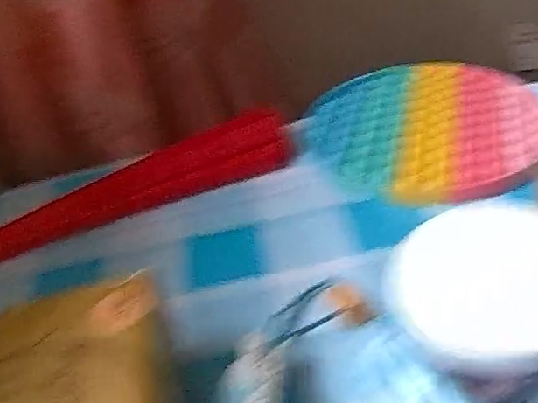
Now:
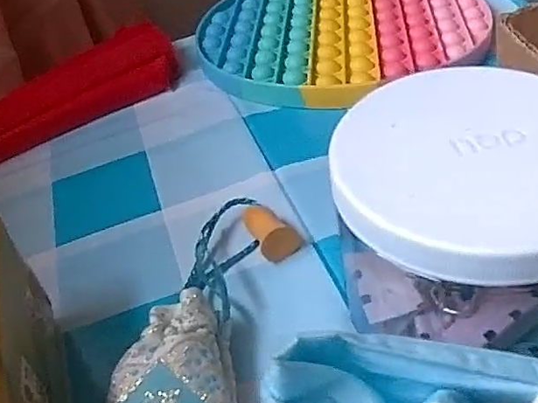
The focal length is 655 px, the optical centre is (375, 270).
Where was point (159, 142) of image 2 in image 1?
[270, 217]
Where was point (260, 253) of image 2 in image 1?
[338, 320]
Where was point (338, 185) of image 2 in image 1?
[393, 292]
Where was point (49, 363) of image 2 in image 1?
[177, 384]
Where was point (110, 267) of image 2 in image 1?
[225, 316]
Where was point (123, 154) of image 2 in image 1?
[241, 223]
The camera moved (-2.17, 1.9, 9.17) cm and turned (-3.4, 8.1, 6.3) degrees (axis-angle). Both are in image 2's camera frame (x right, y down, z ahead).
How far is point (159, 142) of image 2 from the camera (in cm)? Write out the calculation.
Match in image 1: (270, 217)
Lens distortion: too large to triangulate
Estimated depth ≈ 33.9 cm
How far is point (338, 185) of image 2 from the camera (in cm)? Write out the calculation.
Match in image 1: (393, 292)
Lens distortion: small
Without the rotation = (393, 292) rotated by (3.4, -8.1, -6.3) degrees = (300, 256)
Shift in y = 256 - 185 = 71 px
Pixels from centre = 256 - 270 = -14 px
Depth = (focal length · move down - pixels from centre · move ahead) / shift = (655 · 1.9 - (-14) · 9.17) / 71 = (1244.5 - (-128.38)) / 71 = 1372.88 / 71 = 19.3 cm
